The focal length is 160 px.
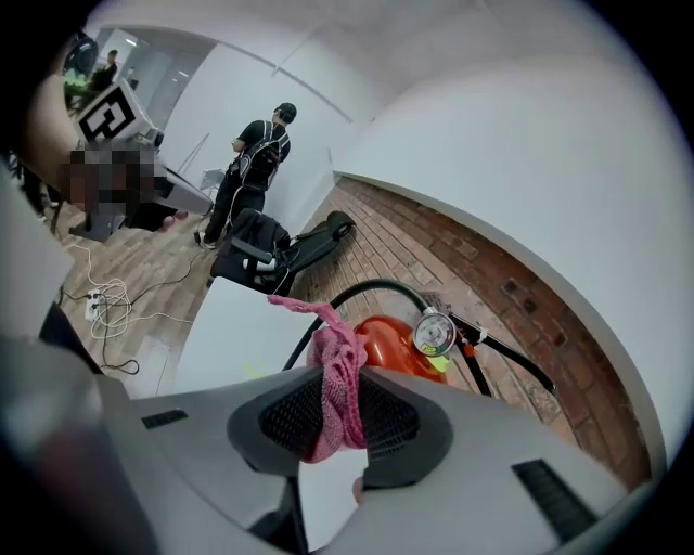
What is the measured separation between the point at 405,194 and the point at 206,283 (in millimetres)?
1651

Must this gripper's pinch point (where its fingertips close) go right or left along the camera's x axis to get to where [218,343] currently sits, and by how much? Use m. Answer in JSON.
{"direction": "left", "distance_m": 0.338}

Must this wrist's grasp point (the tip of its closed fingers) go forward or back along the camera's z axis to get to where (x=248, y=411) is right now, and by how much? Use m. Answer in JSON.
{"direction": "back", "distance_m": 0.056}

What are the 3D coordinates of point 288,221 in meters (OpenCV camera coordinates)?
(-0.797, -0.975, 2.268)

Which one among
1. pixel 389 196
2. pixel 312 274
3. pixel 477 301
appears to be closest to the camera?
pixel 477 301

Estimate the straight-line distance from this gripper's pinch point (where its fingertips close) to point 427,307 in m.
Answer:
0.111

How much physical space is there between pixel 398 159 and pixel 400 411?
109.1 cm

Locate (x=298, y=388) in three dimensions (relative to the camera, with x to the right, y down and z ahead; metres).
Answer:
(-0.022, 0.052, 0.074)

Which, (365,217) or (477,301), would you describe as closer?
(477,301)

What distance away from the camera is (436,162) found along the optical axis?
1.722 ft

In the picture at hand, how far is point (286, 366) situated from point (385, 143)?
151.1 cm

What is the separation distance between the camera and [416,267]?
0.627 meters

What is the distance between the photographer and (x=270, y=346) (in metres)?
0.490

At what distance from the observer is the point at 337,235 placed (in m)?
1.039

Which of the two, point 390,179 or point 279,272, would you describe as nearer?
point 390,179

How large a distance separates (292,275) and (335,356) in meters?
1.049

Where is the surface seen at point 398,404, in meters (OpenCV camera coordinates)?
(0.026, 0.055, 0.065)

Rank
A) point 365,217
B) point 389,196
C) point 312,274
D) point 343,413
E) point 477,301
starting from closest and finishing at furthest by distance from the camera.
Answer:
1. point 343,413
2. point 477,301
3. point 389,196
4. point 365,217
5. point 312,274

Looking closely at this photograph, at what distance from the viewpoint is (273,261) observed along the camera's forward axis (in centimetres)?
109.7

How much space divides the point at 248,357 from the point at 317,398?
43.5cm

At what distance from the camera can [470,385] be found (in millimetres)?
335

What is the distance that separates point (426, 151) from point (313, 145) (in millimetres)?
1888

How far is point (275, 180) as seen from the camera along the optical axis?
188.7cm

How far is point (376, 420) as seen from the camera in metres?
0.076

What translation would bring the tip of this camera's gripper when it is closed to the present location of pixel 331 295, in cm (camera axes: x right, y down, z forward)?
(-6.6, -0.1, 92.4)

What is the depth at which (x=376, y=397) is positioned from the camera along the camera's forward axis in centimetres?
7.9

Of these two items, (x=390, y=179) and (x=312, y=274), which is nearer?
(x=390, y=179)
